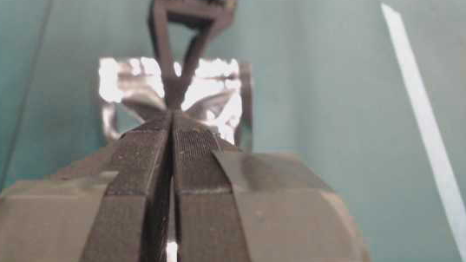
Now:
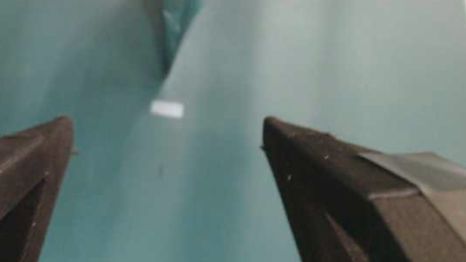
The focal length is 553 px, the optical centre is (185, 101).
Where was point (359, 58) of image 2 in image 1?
[312, 169]
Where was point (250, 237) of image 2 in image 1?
out of view
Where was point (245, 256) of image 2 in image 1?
out of view
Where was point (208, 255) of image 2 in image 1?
out of view
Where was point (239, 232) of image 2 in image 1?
out of view
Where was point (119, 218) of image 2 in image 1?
out of view
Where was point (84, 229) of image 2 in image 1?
out of view
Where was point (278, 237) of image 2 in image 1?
out of view
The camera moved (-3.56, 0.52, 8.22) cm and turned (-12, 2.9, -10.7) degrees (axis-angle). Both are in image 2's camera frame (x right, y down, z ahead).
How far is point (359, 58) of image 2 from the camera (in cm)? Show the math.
Match in image 1: (312, 169)
Lens distortion: small
Corrected for the turn = (312, 169) rotated by (12, -2.9, 10.7) degrees = (278, 73)
Disparity in x = 278 − 359 = -81 px
Pixels from centre = 278 − 185 = 93 px
Depth = (focal length × move right − pixels from centre × move ahead) ÷ disparity = (553 × (-3.56) − 93 × 8.22) ÷ (-81) = (-1968.68 − 764.46) ÷ (-81) = -2733.14 ÷ (-81) = 33.7 cm
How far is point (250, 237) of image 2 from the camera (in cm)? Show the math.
Match in image 1: out of view, so can't triangulate
Estimated depth ≈ 27.6 cm
